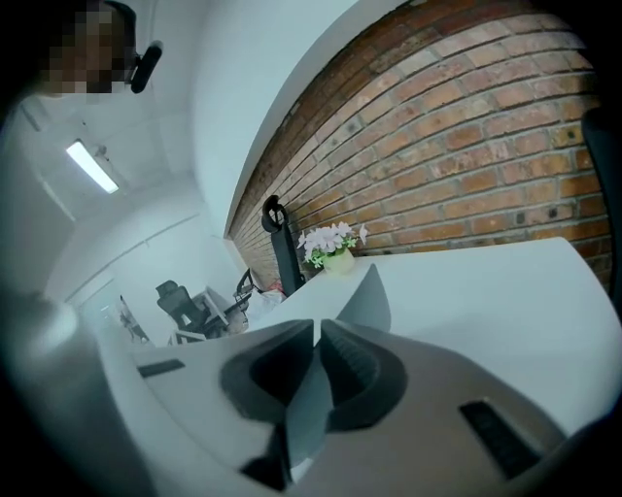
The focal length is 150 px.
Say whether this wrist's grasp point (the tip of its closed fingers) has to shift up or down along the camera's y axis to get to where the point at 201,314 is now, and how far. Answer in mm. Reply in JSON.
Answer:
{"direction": "down", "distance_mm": 969}

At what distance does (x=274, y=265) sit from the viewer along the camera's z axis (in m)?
1.57

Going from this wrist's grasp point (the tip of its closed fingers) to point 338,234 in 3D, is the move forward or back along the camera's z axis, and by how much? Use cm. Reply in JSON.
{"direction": "forward", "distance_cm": 37.3}

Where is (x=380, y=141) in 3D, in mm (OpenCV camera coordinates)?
(197, -324, 371)

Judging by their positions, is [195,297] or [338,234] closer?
[338,234]

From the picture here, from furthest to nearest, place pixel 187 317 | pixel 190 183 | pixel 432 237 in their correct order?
pixel 190 183 → pixel 187 317 → pixel 432 237

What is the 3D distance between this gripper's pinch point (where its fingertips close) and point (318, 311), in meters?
0.30

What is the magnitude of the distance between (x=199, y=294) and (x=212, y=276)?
54.3cm

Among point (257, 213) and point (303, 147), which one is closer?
point (303, 147)

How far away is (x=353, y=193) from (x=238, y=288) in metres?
2.39

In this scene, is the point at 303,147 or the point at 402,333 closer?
the point at 402,333

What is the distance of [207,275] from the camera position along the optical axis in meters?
2.51

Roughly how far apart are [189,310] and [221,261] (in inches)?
48.46

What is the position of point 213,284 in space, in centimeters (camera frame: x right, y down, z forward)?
(-207.3, 77.5, 254.6)

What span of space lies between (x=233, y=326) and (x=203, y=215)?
7.455 feet

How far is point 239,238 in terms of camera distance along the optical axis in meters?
2.23

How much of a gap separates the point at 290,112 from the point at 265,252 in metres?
1.34

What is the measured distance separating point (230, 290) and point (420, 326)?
3281mm

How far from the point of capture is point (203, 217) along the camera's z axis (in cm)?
256.3

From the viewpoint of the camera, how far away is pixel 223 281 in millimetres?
2662

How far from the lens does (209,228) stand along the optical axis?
2.62m

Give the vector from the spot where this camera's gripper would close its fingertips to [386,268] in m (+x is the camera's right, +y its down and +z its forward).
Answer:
(0.224, 0.015, 0.319)

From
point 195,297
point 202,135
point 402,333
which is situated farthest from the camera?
point 195,297

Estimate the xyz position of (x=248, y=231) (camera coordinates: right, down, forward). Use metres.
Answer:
(-0.836, -0.186, 1.701)

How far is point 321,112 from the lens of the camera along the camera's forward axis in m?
0.43

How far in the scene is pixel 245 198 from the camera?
130.4cm

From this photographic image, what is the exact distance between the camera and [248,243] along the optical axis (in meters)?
1.96
